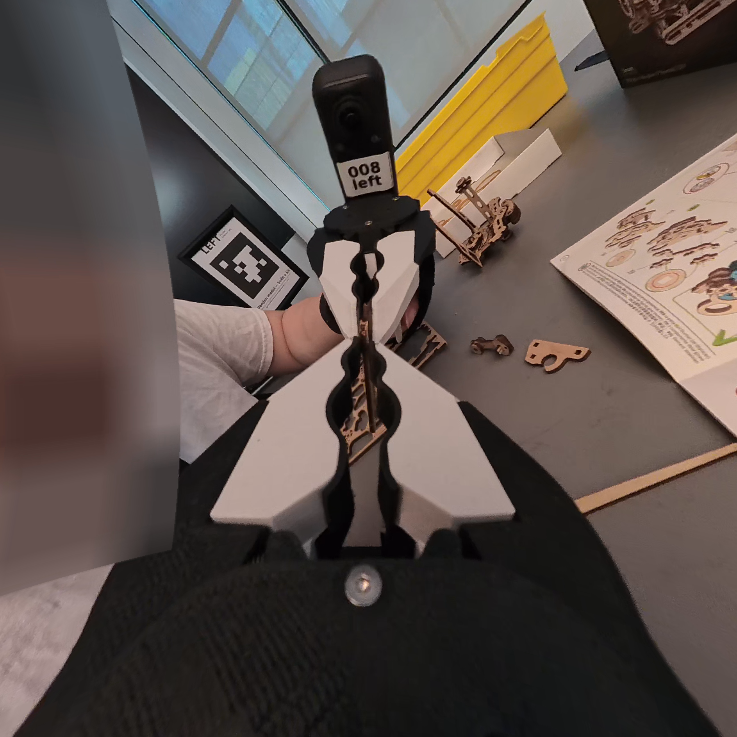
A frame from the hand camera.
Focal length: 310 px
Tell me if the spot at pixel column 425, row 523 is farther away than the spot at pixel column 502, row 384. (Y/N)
N

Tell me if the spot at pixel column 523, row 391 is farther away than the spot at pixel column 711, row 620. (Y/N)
Y

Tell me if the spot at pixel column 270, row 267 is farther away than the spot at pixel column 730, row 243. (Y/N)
Y

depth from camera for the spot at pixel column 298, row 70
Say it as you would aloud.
two hundred thirty centimetres

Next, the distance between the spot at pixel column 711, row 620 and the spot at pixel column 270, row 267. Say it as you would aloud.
one hundred eight centimetres

